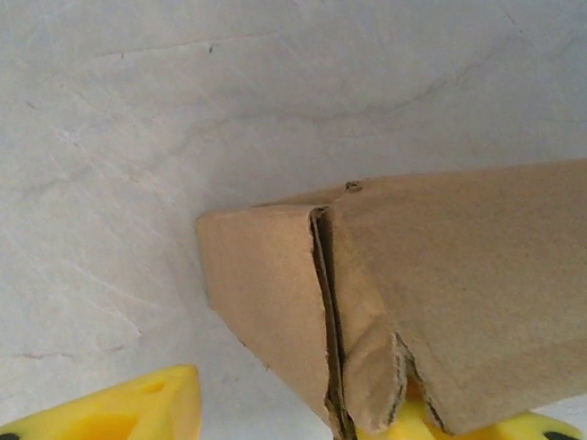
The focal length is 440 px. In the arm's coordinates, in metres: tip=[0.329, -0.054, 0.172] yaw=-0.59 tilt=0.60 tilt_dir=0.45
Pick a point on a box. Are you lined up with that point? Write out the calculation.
Box: pixel (349, 259)
Spot straight below the gripper: (185, 303)
Gap right in the picture ≈ 0.007 m
Gap up in the picture ≈ 0.027 m
Picture right, in the arm's axes = (cos(yaw), sin(yaw)) = (cos(-0.59), sin(-0.59)) = (0.831, -0.556)
Picture up, in the arm's axes = (-sin(yaw), cos(yaw)) = (0.556, 0.831)
Move = gap right * picture right + gap up * picture up = 0.007 * (0.831, -0.556) + 0.027 * (0.556, 0.831) = (0.021, 0.019) m
New position = tip + move = (0.329, -0.054) + (0.021, 0.019) = (0.350, -0.035) m
Distance to move = sqrt(0.021^2 + 0.019^2) = 0.028 m
Lined up (within 0.02 m)? 0.028 >= 0.02, so no
